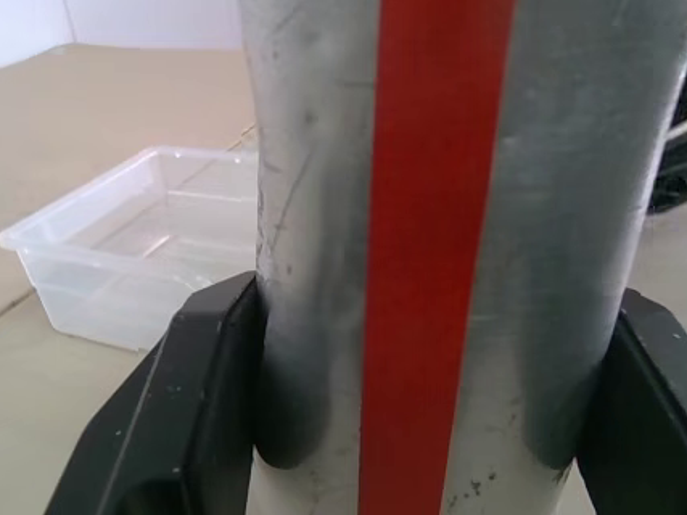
the spot at pixel <288, 407> distance from viewpoint ... 0.080 m
the spot at pixel <385, 208> depth estimate ... 0.061 m
less depth (the spot at pixel <600, 456> vs the spot at pixel <37, 330>) ... The spot at pixel <600, 456>
the spot at pixel <403, 308> distance to camera ... 0.066 m
